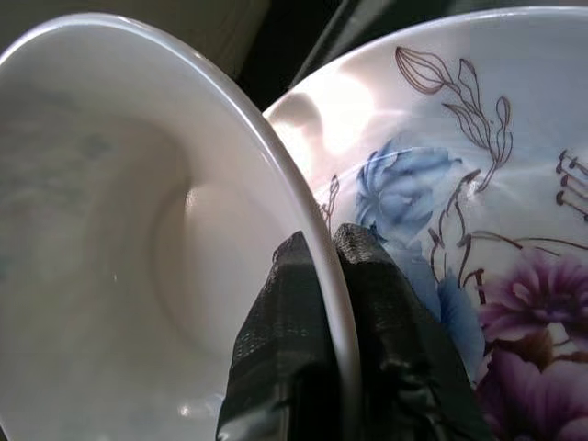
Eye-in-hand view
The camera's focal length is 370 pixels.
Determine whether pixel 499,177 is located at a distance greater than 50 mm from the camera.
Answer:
yes
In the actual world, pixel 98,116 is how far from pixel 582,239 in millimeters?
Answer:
approx. 136 mm
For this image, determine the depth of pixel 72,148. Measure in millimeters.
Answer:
approx. 118 mm
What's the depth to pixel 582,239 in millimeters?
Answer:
approx. 95 mm
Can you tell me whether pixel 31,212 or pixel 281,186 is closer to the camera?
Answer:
pixel 281,186
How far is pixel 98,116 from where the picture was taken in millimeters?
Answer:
approx. 107 mm
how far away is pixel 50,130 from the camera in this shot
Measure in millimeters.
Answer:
approx. 110 mm
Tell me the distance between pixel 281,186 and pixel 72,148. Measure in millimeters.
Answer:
approx. 88 mm
